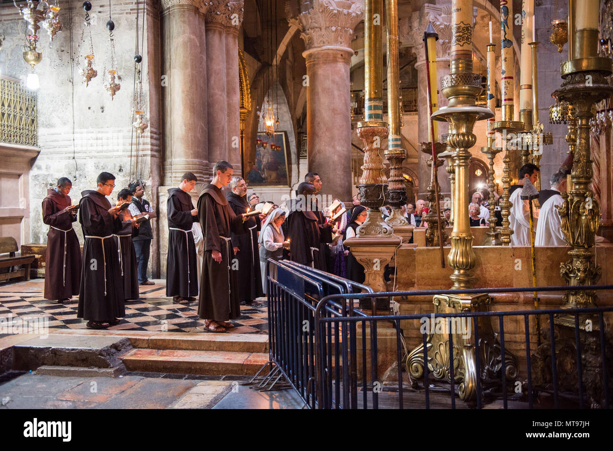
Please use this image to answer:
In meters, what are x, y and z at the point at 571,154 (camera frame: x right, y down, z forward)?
(2.26, -0.60, 4.59)

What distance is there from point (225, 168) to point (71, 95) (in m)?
6.69

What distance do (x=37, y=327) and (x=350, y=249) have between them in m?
4.09

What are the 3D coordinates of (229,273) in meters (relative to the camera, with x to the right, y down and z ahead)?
(-0.94, 0.59, 6.61)

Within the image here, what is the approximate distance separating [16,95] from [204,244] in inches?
297

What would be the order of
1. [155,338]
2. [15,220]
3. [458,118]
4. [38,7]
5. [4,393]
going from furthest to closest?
[15,220] > [38,7] > [155,338] > [4,393] > [458,118]

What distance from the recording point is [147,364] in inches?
222

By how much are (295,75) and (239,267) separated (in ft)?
64.0

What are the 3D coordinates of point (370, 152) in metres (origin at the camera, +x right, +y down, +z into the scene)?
(0.69, -0.78, 5.79)

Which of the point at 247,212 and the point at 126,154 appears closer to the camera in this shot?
the point at 247,212

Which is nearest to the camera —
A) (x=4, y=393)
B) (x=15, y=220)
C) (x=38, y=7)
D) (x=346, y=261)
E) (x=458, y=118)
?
(x=458, y=118)

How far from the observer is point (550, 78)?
34.4 ft

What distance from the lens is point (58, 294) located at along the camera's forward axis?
336 inches

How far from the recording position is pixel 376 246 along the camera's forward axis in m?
5.26

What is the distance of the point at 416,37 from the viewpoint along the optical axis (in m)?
17.2

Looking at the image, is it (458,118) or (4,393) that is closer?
(458,118)

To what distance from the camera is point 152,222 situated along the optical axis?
10.8 meters

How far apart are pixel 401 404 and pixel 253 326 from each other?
3721mm

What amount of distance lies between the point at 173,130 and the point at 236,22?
3299 millimetres

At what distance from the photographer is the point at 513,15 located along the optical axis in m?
16.9

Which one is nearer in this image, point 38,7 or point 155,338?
point 155,338

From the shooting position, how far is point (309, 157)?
14516mm

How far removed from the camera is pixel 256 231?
8867 millimetres
